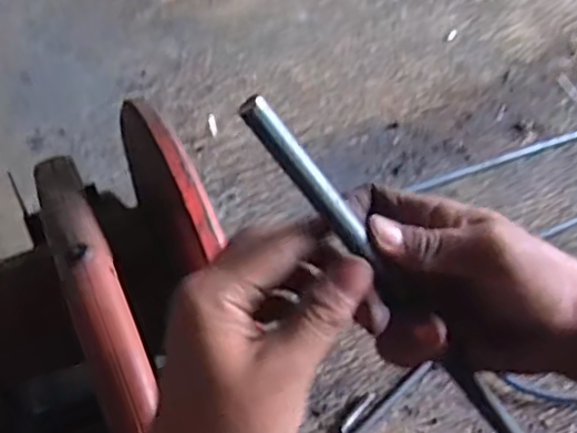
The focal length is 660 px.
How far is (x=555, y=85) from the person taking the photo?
1201 millimetres

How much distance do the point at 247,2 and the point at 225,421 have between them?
1202mm

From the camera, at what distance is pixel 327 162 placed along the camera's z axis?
1092 millimetres

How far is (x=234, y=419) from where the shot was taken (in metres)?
0.242

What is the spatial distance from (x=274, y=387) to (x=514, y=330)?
123mm

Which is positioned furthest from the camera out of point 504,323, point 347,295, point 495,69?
point 495,69

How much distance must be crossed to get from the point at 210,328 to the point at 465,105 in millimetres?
991

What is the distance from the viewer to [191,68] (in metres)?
1.206

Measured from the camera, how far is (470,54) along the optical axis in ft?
4.060

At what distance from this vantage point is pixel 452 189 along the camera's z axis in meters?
1.034

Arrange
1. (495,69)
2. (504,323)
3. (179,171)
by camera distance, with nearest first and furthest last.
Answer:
(504,323) → (179,171) → (495,69)

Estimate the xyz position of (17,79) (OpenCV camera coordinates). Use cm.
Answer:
(-47.7, -24.0, 115.8)

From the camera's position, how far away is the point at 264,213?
1.017m

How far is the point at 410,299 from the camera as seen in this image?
30.7cm

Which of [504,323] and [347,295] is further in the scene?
[504,323]

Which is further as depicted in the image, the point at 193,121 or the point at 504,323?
the point at 193,121

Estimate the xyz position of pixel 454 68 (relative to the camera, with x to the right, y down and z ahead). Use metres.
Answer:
(0.304, -0.270, 1.221)

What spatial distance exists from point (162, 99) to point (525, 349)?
92.7 cm

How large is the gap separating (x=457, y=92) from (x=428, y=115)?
0.293ft

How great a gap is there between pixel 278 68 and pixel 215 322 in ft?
3.389

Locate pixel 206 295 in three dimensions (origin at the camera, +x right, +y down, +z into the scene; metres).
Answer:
(-0.033, 0.032, 0.262)

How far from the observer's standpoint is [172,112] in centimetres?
112.9

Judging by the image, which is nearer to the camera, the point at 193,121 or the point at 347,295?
the point at 347,295
